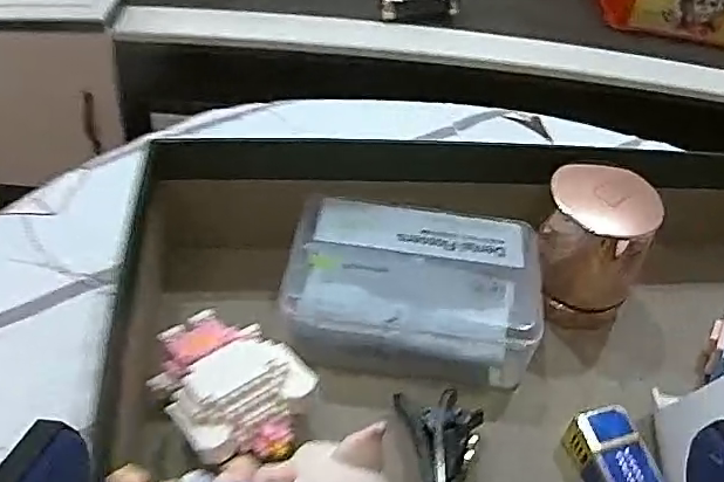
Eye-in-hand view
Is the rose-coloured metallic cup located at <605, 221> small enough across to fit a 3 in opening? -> yes
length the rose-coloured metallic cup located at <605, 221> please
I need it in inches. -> It's 2.5 in long.
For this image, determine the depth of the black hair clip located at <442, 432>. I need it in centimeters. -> Roughly 22.6 cm.
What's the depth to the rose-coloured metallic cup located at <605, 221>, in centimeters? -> 25.3 cm from the camera.
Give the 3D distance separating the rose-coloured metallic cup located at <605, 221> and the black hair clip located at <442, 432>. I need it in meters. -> Straight line: 0.095 m.
